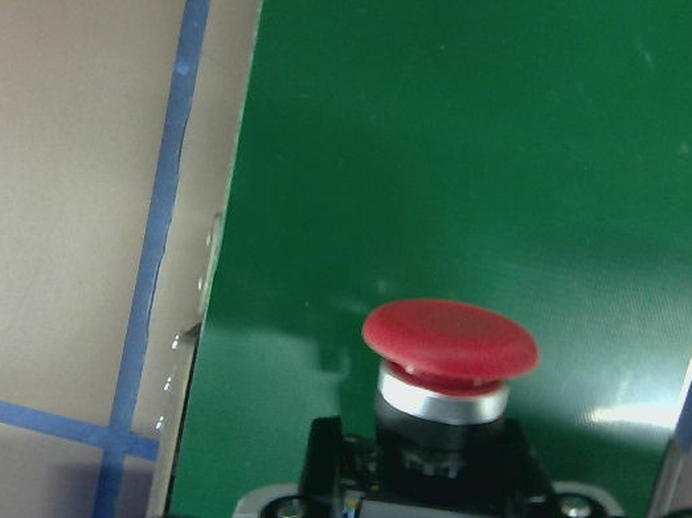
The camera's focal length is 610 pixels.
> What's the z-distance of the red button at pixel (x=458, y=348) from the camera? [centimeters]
13.4
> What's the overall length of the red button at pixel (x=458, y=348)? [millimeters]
40
